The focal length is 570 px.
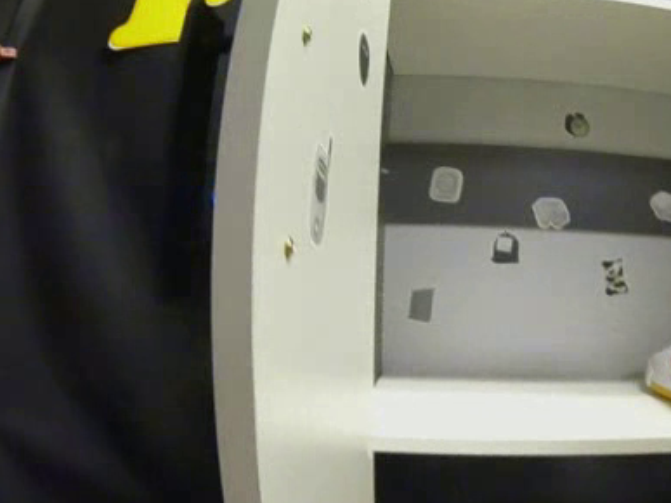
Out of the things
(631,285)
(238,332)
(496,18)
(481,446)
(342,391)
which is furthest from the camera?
(631,285)

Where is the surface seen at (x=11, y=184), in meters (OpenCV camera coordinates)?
(-0.586, -0.160, 0.871)

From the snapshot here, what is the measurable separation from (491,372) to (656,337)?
0.224 meters

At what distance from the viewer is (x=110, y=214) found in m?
0.852

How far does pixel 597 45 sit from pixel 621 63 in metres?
0.056

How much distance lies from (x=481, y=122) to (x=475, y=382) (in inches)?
14.31

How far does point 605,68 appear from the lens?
585 millimetres

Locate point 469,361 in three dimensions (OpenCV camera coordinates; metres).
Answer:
(0.163, 0.152, 0.651)

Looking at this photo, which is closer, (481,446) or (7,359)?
(481,446)

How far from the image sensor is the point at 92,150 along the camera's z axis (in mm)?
865

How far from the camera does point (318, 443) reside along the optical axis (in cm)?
24.2

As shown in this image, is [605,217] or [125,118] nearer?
[605,217]

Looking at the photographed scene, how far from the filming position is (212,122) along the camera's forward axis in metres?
0.854

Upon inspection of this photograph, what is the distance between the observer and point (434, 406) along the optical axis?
1.587 feet

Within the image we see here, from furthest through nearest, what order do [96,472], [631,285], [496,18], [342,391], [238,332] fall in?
[96,472] > [631,285] > [496,18] > [342,391] > [238,332]

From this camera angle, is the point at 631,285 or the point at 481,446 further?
the point at 631,285

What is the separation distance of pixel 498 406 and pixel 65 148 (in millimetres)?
827

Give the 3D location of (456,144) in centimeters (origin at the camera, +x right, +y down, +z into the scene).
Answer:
(14.5, -15.4, 66.7)

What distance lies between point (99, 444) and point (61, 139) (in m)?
0.583

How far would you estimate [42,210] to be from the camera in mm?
860

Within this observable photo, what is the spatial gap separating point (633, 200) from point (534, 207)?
132 mm

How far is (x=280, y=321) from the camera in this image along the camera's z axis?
0.650ft

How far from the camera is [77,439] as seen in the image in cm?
81.5
